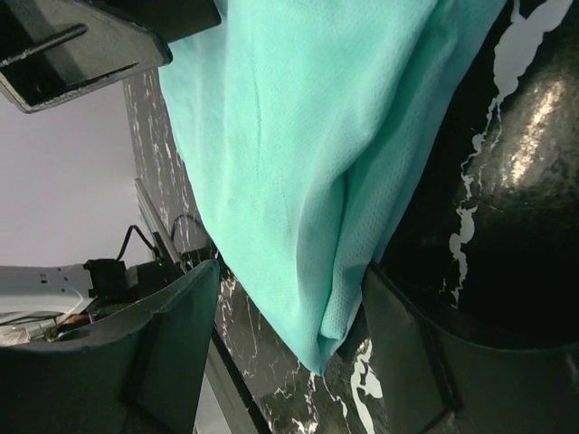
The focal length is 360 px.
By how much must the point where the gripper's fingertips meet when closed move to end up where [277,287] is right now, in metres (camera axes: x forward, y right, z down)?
(0.032, -0.006, 0.015)

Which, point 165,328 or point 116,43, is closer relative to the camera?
point 165,328

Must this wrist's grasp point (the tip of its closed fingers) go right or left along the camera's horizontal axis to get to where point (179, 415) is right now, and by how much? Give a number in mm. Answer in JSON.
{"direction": "left", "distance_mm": 30}

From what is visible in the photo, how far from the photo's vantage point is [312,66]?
0.393 ft

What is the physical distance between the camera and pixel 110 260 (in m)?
0.589

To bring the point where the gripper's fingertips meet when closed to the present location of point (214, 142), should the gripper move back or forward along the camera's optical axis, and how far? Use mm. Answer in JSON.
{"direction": "forward", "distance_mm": 57}

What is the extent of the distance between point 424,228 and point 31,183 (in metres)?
0.852

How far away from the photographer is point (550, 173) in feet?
0.292

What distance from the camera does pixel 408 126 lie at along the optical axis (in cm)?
10.6

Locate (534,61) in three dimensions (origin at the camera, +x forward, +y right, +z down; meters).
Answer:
(0.087, 0.060, -0.040)

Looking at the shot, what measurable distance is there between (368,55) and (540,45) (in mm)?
42

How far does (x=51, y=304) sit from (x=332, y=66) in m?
0.553

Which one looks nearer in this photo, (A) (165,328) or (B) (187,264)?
(A) (165,328)

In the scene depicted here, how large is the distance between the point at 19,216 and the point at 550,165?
934mm

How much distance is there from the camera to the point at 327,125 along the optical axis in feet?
0.398

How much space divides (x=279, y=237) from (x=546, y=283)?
0.106m

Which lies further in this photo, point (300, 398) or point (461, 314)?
point (300, 398)

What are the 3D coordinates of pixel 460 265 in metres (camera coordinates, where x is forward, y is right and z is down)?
(0.118, 0.056, 0.015)

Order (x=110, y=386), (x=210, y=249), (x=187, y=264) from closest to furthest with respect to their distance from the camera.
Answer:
(x=110, y=386)
(x=210, y=249)
(x=187, y=264)

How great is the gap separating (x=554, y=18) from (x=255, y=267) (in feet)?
0.512

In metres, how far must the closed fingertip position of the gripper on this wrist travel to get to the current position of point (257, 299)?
0.062

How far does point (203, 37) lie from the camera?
0.197 m

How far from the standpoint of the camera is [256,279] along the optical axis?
196 mm

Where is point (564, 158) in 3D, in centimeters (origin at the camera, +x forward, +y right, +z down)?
(8.6, 6.7, -1.5)

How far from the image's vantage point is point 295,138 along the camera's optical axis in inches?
5.47

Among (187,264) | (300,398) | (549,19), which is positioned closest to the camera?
(549,19)

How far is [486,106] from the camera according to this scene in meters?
0.099
